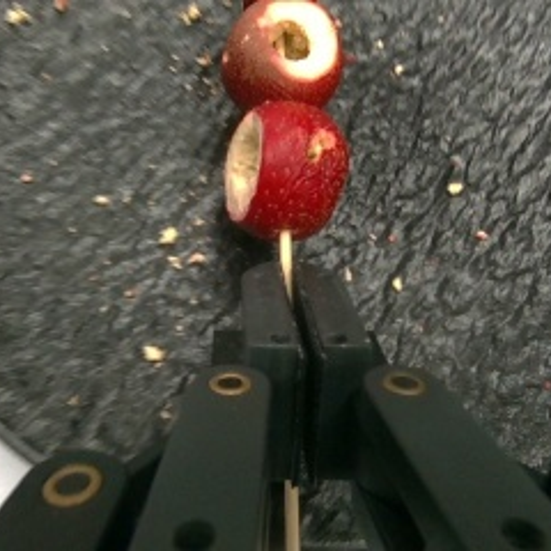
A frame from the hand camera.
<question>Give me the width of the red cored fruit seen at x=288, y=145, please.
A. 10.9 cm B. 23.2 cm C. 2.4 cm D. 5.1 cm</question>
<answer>C</answer>
